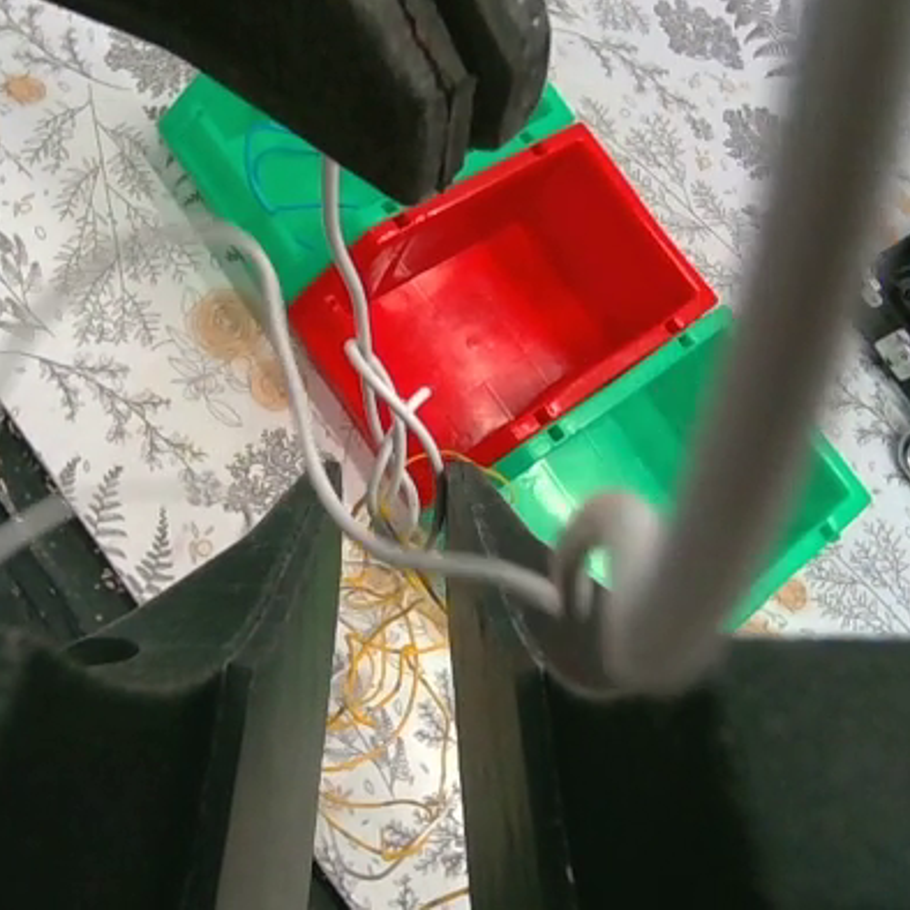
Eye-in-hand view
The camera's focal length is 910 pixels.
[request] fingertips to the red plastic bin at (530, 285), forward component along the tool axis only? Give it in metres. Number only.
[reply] 0.292
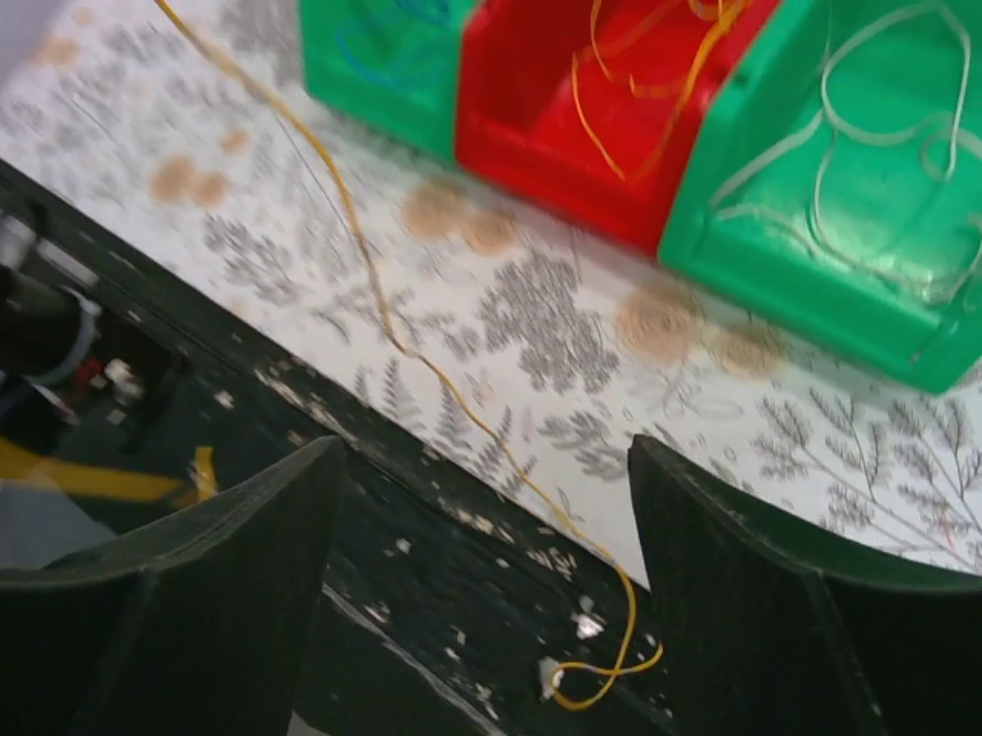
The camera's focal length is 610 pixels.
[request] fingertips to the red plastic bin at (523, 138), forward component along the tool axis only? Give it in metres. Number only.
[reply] 0.189
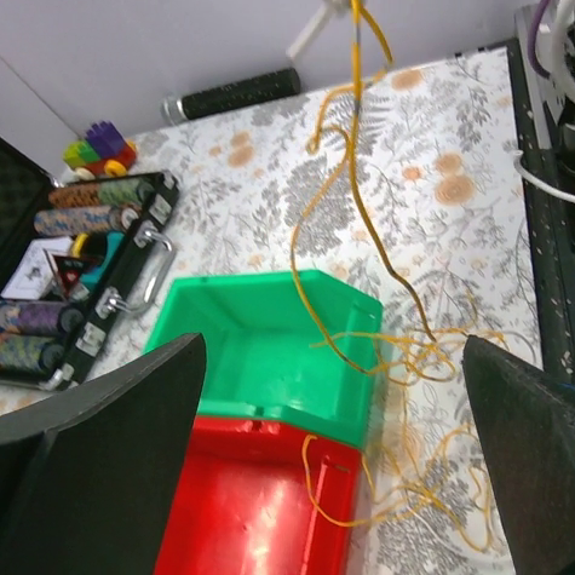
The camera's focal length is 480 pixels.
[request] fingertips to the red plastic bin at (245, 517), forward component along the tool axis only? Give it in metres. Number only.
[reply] 0.014
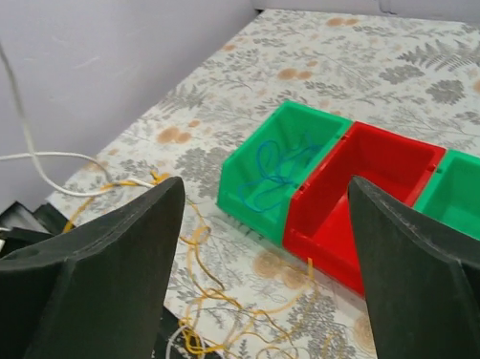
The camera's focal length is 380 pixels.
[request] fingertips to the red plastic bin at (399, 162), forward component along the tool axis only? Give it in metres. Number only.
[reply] 0.196
